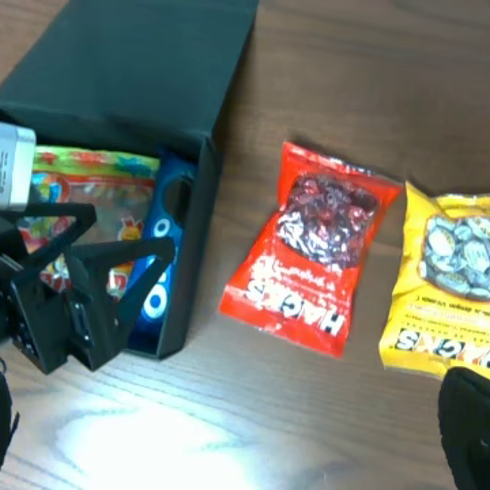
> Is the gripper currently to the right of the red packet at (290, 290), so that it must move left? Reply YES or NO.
NO
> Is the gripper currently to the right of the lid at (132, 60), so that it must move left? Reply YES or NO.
YES
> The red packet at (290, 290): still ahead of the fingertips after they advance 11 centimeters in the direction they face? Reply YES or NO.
YES
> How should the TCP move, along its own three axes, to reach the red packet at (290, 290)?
right by 6.1 centimeters, down by 12.7 centimeters, forward by 26.2 centimeters
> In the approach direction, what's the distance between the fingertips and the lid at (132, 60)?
36.7 centimeters
